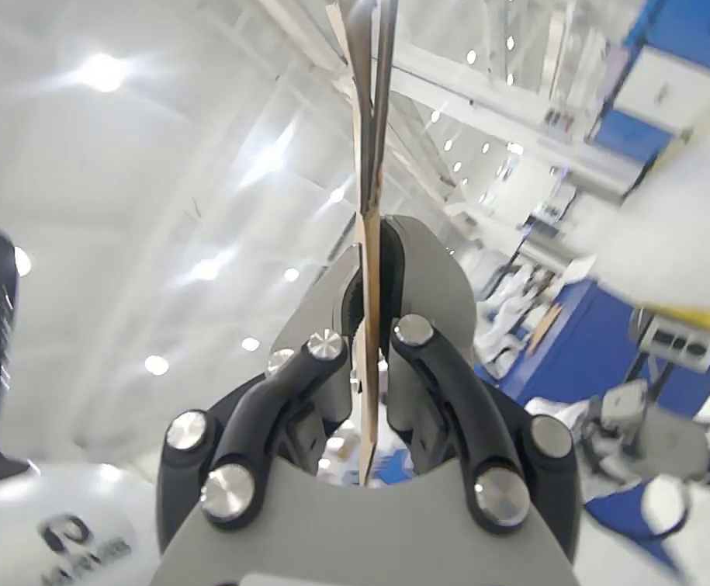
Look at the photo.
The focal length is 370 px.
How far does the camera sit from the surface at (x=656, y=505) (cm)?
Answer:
52.4 cm
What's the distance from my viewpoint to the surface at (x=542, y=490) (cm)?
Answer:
6.6 cm
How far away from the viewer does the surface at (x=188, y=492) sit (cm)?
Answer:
6.8 cm
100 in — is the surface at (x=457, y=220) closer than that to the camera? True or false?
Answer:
false
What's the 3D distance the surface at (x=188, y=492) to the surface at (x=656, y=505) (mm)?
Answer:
692 mm
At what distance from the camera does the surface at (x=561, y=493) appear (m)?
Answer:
0.065 m
